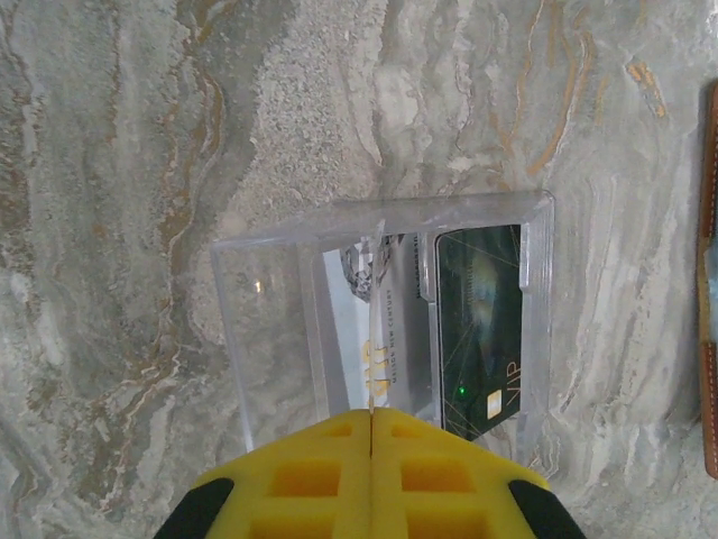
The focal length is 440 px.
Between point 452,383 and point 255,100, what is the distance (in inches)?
5.54

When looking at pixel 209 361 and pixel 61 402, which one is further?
pixel 61 402

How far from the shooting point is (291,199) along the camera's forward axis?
197 millimetres

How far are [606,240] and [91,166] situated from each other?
0.773ft

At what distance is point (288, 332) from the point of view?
217 millimetres

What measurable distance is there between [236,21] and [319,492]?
0.593 ft

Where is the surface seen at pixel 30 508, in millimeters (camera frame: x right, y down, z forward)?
(-223, 159, 292)

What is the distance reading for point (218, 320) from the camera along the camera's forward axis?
0.222 meters

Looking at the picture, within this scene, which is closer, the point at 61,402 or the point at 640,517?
the point at 640,517

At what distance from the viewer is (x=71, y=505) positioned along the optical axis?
284 mm

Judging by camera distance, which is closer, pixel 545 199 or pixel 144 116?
pixel 545 199

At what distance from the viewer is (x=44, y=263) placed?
0.232 meters

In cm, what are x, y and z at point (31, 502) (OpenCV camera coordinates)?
(-22.1, 15.4, 29.0)

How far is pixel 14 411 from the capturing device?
0.880 ft

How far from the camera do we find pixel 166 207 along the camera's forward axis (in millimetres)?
209

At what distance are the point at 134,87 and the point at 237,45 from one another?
0.053 meters

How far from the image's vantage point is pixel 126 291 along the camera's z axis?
228 mm
